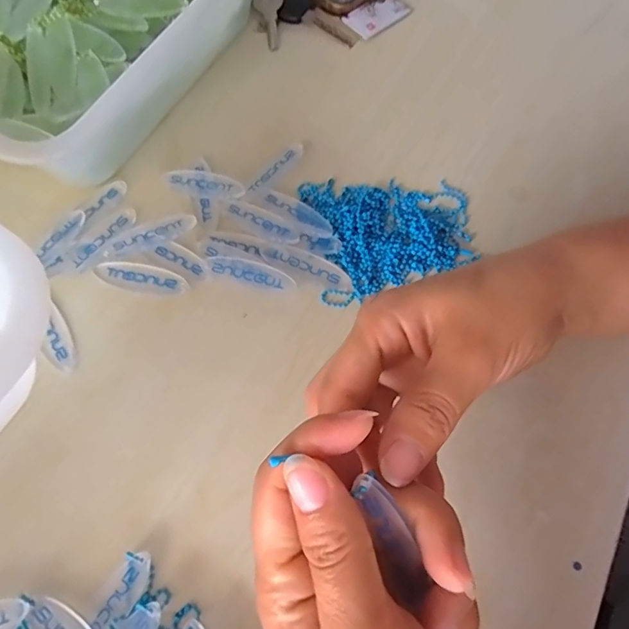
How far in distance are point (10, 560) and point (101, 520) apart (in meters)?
0.043

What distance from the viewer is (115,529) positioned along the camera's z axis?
0.740 ft

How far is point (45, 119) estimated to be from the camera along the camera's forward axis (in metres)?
0.282

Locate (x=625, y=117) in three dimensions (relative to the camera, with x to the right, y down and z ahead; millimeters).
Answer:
(258, -164, 387)

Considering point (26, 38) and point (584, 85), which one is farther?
point (584, 85)

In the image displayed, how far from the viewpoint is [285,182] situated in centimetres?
30.5

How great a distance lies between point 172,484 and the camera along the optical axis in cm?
23.4

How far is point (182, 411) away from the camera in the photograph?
25.1cm

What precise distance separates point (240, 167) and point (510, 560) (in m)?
0.268

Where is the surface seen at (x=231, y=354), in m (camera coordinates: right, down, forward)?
(-0.047, 0.023, 0.263)

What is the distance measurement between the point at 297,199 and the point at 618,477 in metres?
0.235

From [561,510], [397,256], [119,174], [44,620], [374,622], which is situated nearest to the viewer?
[374,622]

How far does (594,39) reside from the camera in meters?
0.372

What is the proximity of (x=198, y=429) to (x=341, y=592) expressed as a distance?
5.33 inches

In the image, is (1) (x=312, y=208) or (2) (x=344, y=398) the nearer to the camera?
(2) (x=344, y=398)

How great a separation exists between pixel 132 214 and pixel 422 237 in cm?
18.1

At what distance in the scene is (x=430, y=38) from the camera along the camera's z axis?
376mm

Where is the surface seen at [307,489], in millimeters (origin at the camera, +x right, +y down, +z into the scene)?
(-2, 53, 142)

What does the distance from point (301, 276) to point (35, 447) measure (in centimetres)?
16.5

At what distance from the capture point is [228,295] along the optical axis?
27.4 centimetres

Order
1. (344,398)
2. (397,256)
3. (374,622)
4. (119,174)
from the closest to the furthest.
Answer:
(374,622)
(344,398)
(397,256)
(119,174)

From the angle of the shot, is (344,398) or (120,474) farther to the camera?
(120,474)

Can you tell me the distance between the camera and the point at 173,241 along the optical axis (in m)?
0.287
